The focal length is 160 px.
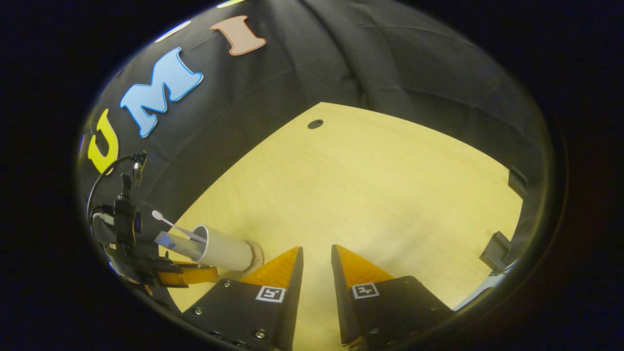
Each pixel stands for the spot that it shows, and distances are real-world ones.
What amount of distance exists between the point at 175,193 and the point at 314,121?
63.7cm

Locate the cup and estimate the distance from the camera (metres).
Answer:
(226, 251), 0.212 metres

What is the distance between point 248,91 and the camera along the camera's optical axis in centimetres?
43.8

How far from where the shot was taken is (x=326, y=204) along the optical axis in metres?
0.304

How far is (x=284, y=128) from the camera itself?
1.891 ft

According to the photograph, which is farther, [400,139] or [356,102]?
[356,102]

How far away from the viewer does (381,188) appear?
0.917 ft

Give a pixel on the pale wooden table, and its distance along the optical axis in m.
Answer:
(380, 195), 0.273 m

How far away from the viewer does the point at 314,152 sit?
0.412 m

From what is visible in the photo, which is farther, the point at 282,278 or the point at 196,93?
the point at 196,93

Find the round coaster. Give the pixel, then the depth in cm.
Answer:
(257, 254), 27.2 cm

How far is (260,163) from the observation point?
482 mm

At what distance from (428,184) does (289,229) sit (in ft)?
0.940

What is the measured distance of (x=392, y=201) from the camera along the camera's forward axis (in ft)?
0.842

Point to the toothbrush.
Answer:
(170, 224)

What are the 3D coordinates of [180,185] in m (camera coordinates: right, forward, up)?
(-0.503, 0.486, 0.023)

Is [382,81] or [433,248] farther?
[382,81]

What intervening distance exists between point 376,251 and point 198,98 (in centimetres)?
66.5

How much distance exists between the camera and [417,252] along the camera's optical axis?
0.614 ft

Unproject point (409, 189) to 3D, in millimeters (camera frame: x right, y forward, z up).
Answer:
(188, 254, 3)

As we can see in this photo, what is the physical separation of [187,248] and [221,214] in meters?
0.245
